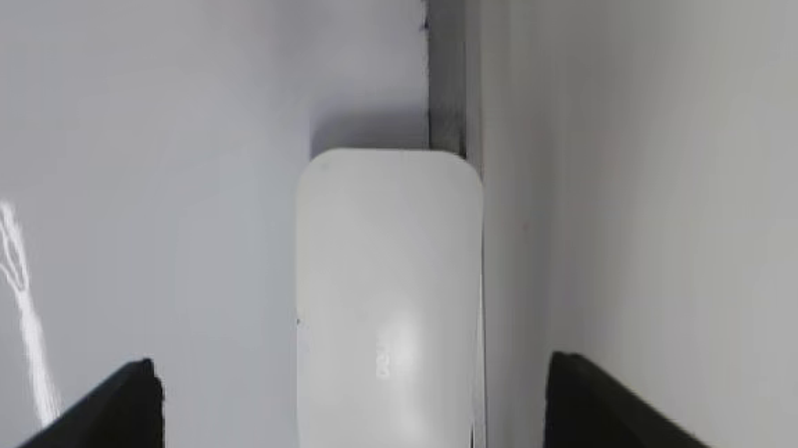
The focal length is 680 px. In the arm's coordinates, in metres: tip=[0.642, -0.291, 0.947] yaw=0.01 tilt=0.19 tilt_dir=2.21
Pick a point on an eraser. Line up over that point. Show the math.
Eraser: at (389, 329)
Spot straight below the gripper: (383, 241)
Gap right in the image ≈ 0.003 m
Gap up in the image ≈ -0.031 m
Image right, in the arm's axes = (cos(yaw), sin(yaw)) = (cos(0.01), sin(0.01)) = (1.000, 0.010)
Image up, in the arm's axes = (-sin(yaw), cos(yaw)) = (-0.010, 1.000)
Move = gap right × image right + gap up × image up = 0.003 × (1.000, 0.010) + (-0.031) × (-0.010, 1.000) = (0.003, -0.031) m
Goal = tip + move = (0.642, -0.291) + (0.003, -0.031) = (0.645, -0.322) m
Distance to move = √(0.003² + (-0.031)²) = 0.031 m
Lined up already (within 0.02 m)? 0.031 ≥ 0.02, so no
